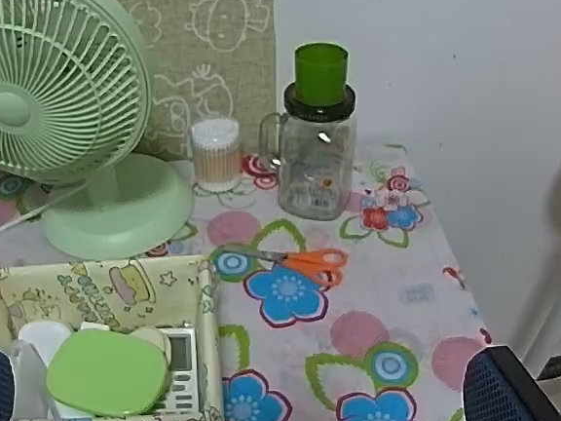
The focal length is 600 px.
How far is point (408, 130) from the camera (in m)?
0.773
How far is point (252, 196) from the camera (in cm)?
69.4
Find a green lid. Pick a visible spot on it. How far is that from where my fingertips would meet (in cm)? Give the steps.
Where the fingertips would meet: at (242, 352), depth ≈ 12.9 cm
Green lid: at (319, 62), depth ≈ 55.5 cm
Ahead = object depth - fingertip depth = 55.5 - 12.9 = 42.6 cm
Right of the fingertips ≈ 7.7 cm
Down from the fingertips ≈ -15.4 cm
Distance = √(ahead² + right² + down²) = √(42.6² + 7.7² + (-15.4)²) = 45.9 cm
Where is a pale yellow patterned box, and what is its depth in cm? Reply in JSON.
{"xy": [168, 291], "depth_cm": 49.3}
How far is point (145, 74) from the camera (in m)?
0.467
